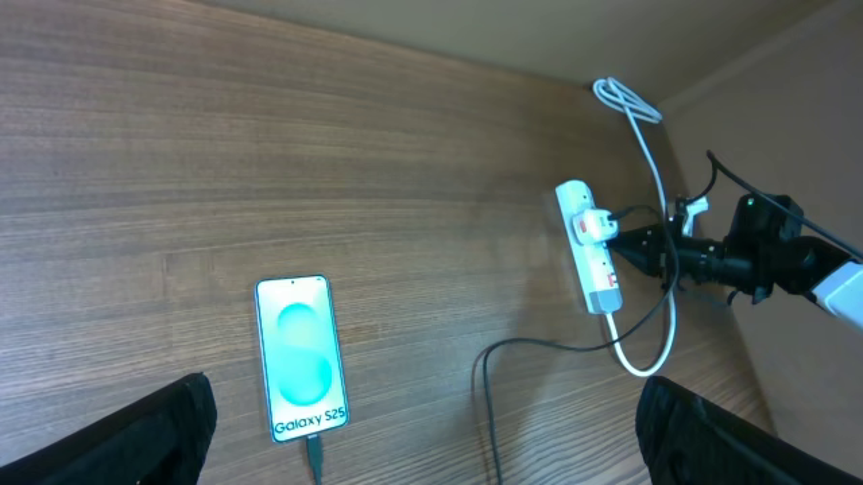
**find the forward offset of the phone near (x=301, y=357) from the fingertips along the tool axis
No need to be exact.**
About 246mm.

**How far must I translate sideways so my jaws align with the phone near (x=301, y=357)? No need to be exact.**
Left by 122mm.

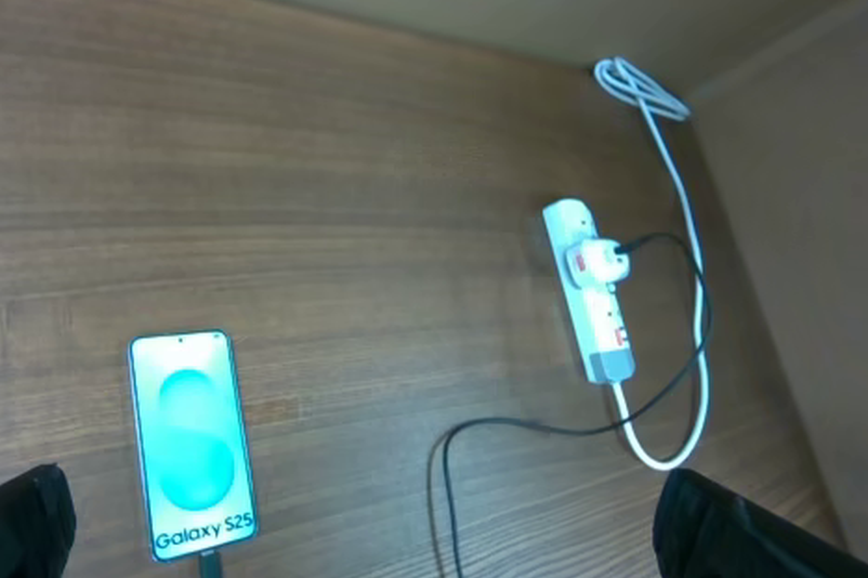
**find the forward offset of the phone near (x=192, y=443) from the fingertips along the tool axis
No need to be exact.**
About 247mm.

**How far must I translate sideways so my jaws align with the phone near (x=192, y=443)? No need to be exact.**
Left by 122mm.

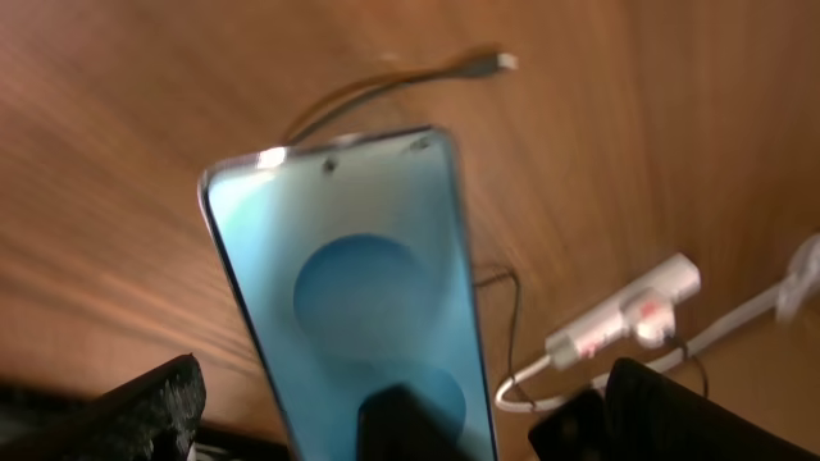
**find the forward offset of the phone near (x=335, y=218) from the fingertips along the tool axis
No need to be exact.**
About 34mm.

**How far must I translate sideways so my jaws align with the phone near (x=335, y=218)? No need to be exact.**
Left by 20mm.

